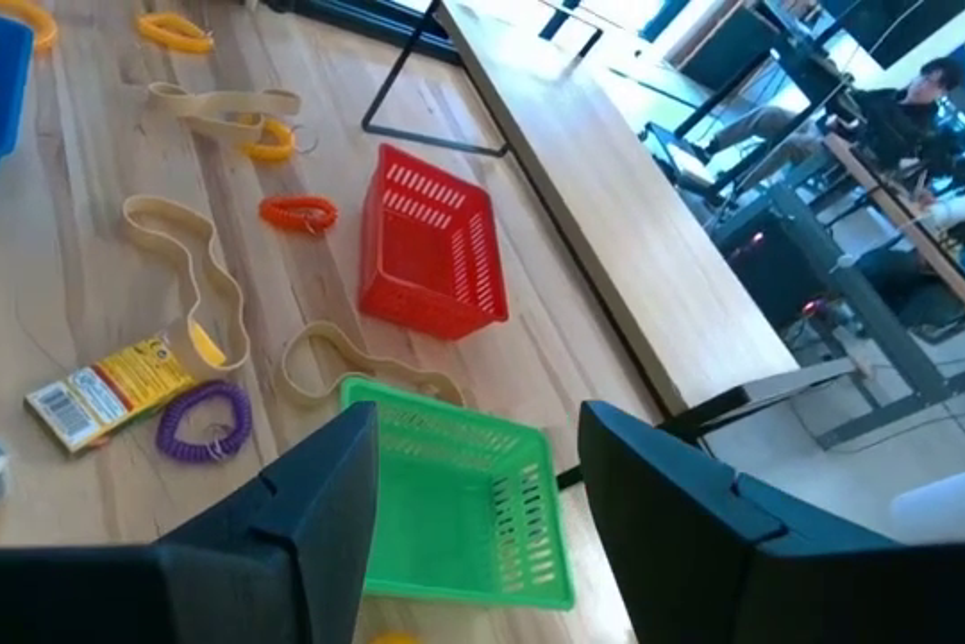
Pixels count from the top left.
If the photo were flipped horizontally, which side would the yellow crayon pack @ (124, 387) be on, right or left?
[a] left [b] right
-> b
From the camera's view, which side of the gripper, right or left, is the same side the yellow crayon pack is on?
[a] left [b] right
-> a
